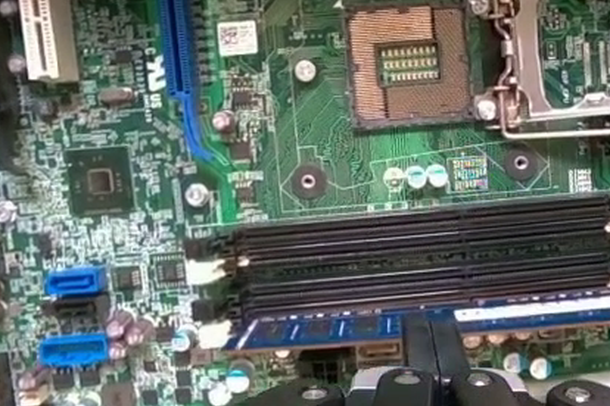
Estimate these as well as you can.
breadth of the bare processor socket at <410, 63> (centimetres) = 3.9
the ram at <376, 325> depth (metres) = 0.188
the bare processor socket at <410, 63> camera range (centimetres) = 19.9
